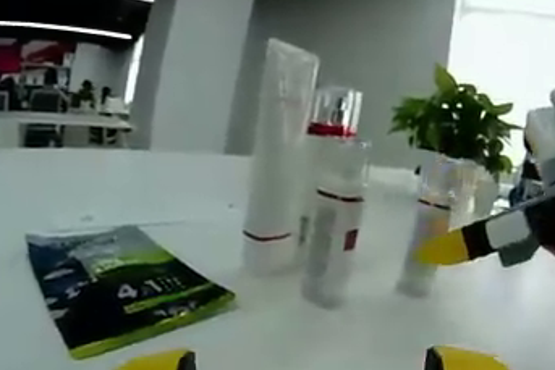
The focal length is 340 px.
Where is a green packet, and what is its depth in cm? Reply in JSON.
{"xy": [118, 290], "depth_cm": 20.0}
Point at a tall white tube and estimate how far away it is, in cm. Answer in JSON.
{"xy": [292, 70], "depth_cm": 25.0}
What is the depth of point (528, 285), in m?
0.346
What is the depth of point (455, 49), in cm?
209.9
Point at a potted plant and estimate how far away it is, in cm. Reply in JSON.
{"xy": [457, 123], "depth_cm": 82.0}
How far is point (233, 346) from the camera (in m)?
0.179
